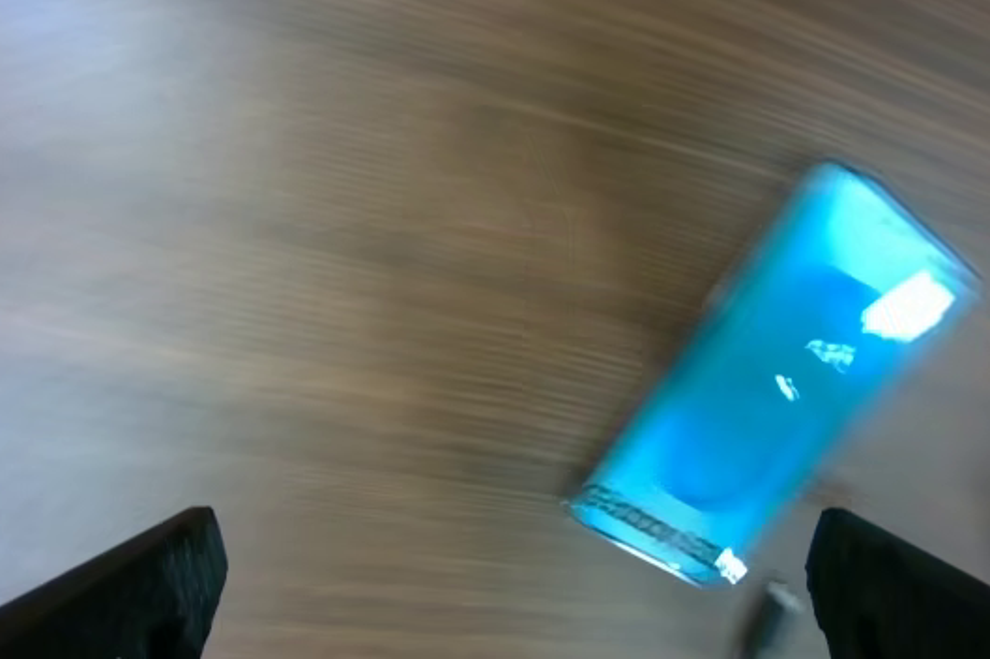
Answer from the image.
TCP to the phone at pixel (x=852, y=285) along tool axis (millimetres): 116
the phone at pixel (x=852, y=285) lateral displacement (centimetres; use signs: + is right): 11.0
